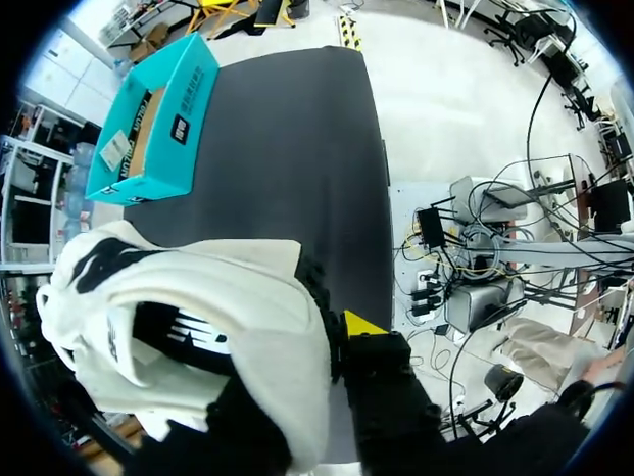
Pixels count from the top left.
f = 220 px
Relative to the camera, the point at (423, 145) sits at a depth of 111.4 centimetres.
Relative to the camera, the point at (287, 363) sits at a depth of 6.6 centimetres.
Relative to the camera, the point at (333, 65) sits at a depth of 40.4 centimetres.
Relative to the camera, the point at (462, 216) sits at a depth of 85.3 centimetres.
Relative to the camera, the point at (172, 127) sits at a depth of 31.4 centimetres.
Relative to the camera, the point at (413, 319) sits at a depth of 99.4 centimetres.
